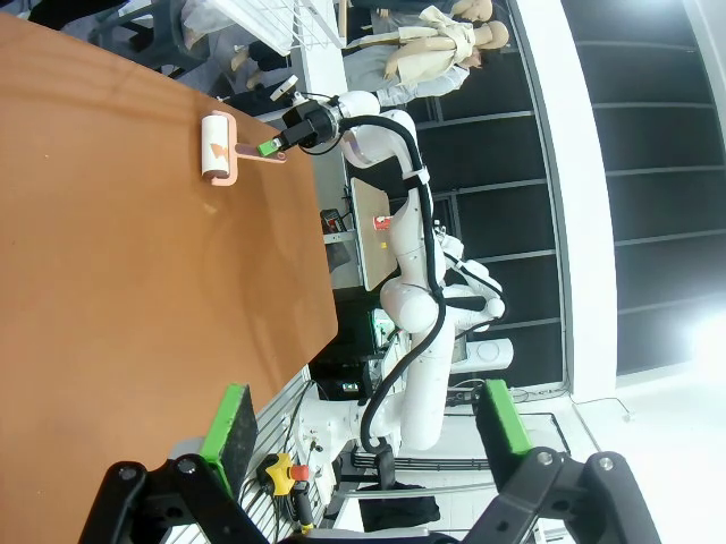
From this vantage point, how far off is the point at 525,201? [centimeters] Round it. Return JSON.

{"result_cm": 359}

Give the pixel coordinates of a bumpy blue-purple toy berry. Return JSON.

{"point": null}

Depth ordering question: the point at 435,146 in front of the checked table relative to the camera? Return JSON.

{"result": null}

How far does the camera sit from the lint roller? [centimeters] Round it. Return JSON.

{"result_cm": 62}

